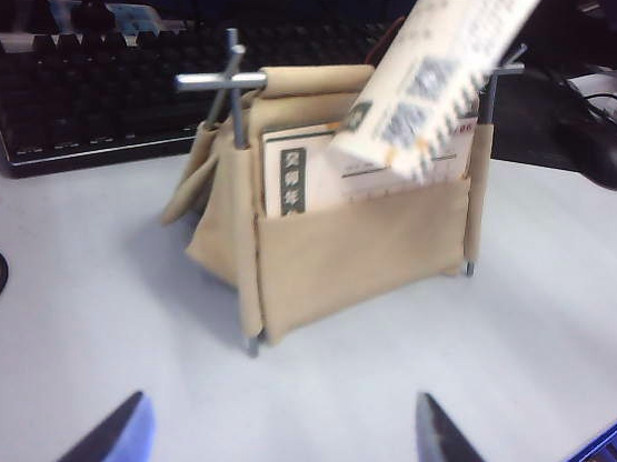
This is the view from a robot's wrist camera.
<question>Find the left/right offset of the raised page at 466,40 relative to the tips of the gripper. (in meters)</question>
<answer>right: 0.065</answer>
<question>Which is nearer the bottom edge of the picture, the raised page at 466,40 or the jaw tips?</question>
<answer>the jaw tips</answer>
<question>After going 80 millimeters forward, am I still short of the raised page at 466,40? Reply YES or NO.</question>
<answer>YES</answer>
